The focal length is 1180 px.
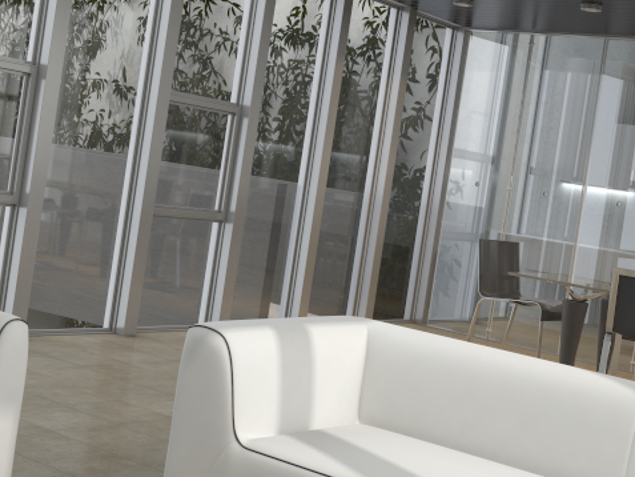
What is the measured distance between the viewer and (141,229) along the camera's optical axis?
25.3 ft

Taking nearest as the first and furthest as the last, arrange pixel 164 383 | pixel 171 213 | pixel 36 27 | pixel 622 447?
pixel 622 447 < pixel 164 383 < pixel 36 27 < pixel 171 213

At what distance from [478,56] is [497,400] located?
6.86 meters

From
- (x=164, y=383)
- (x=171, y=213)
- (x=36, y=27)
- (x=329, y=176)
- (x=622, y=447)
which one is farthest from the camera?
(x=329, y=176)

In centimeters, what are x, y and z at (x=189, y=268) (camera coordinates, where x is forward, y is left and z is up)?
(829, 89, -21)

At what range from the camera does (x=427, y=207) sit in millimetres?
10637

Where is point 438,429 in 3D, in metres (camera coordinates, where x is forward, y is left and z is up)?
(4.07, -0.42, -0.65)

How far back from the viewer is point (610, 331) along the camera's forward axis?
727 centimetres

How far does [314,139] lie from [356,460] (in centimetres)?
568

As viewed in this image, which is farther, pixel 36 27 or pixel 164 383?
pixel 36 27

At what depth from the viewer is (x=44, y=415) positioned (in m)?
5.30

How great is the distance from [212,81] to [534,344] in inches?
146

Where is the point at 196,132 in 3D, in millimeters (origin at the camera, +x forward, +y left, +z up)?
(8128, 833, 730)

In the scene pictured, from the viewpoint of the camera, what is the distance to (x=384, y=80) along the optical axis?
32.2ft

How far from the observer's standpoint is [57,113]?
7.16m

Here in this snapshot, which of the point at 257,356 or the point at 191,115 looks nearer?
the point at 257,356

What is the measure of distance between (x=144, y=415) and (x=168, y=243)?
265 cm

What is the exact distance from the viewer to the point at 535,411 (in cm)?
388

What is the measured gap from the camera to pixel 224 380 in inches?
148

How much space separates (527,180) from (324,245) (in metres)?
1.92

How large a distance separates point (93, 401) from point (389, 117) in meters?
4.80

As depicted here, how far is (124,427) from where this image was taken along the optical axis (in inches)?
208

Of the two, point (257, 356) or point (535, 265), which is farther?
point (535, 265)
